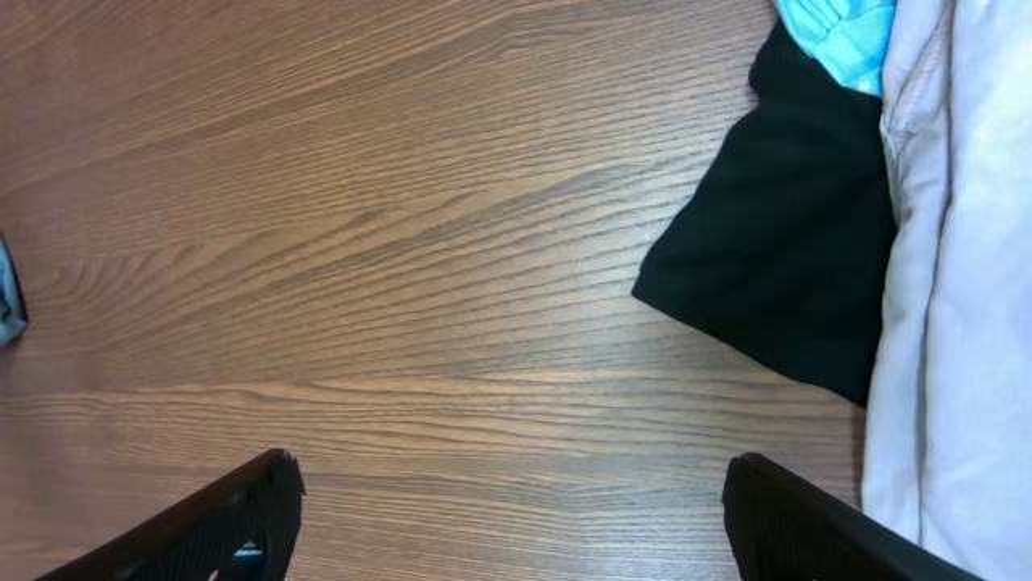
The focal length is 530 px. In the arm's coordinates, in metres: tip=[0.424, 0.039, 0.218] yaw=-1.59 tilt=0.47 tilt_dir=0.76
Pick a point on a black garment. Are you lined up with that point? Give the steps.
Black garment: at (765, 263)
Where the gripper would land: (643, 312)
Gap right in the picture ≈ 0.062 m
Gap up in the picture ≈ 0.030 m
Picture right, in the arm's axes = (cos(yaw), sin(yaw)) = (cos(-1.59), sin(-1.59)) = (-0.019, -1.000)
Picture up, in the arm's axes = (-sin(yaw), cos(yaw)) = (1.000, -0.019)
Move = gap right × picture right + gap up × picture up = 0.062 × (-0.019, -1.000) + 0.030 × (1.000, -0.019) = (0.029, -0.063) m
New position = tip + move = (0.424, 0.039) + (0.029, -0.063) = (0.453, -0.024) m
Distance to move = √(0.029² + (-0.063)²) = 0.069 m
Lined up (within 0.02 m)? 0.069 ≥ 0.02, so no
